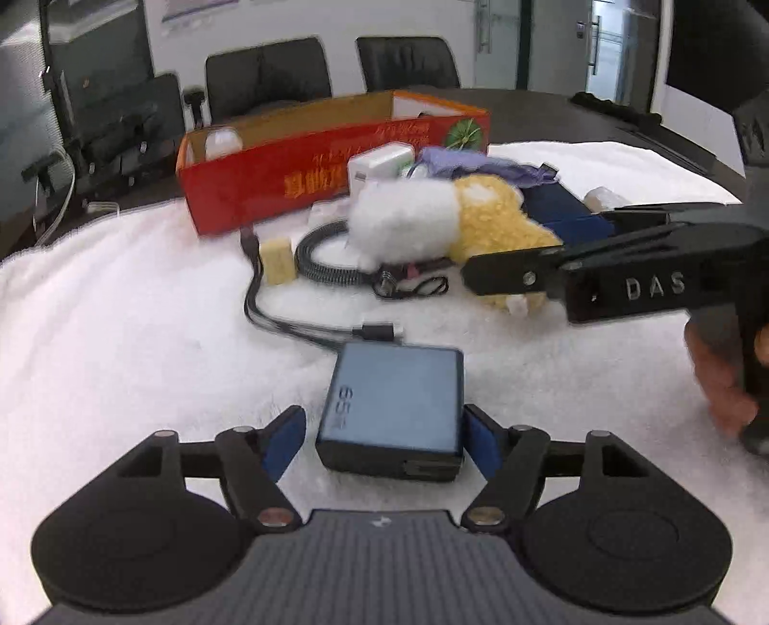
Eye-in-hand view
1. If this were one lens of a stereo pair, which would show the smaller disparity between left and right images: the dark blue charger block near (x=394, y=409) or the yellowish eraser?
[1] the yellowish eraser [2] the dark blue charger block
1
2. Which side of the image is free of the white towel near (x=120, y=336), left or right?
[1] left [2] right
2
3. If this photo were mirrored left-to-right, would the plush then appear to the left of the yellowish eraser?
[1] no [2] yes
2
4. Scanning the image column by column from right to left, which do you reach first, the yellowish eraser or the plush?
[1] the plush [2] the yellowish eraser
1
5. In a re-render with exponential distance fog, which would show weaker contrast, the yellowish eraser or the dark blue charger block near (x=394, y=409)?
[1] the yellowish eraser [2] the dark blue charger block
1
